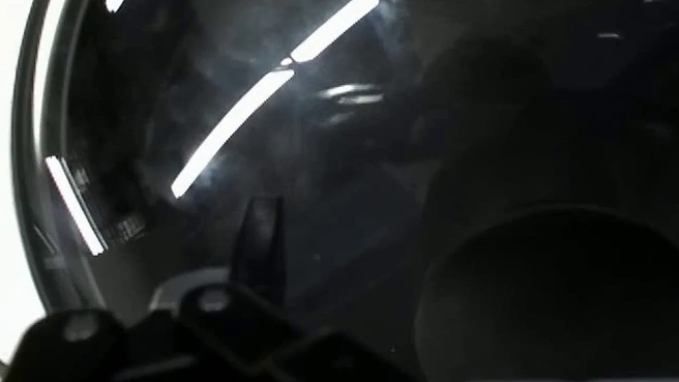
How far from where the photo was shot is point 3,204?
0.292 m

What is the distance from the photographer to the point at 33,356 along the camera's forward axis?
4.08 inches

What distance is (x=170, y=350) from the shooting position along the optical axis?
11.4 centimetres

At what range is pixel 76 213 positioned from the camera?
0.796 ft

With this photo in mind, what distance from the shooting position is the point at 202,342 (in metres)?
0.109

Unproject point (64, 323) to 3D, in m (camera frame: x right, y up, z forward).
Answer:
(-0.039, -0.019, 0.108)

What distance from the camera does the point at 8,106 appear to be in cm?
27.4

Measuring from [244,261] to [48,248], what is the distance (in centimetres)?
13.7

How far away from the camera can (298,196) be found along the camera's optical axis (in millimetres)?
265

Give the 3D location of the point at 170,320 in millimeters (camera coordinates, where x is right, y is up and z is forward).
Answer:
(-26, -20, 117)

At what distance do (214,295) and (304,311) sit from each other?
0.154 m

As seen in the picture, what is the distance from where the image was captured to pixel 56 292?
0.810 feet

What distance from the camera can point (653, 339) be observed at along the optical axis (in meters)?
0.159

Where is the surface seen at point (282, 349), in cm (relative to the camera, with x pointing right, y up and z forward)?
(-0.7, -2.0, 9.8)
